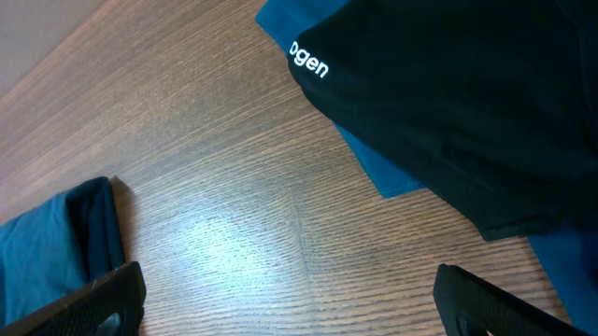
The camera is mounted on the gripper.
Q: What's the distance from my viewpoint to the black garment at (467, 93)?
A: Depth: 0.137 meters.
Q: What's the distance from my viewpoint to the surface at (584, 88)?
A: Depth: 0.122 meters.
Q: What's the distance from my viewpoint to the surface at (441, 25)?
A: Depth: 0.147 meters.
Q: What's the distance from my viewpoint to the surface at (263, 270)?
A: Depth: 0.197 meters.
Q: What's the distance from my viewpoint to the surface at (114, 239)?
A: Depth: 0.264 meters.
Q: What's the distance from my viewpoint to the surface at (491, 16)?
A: Depth: 0.139 meters.
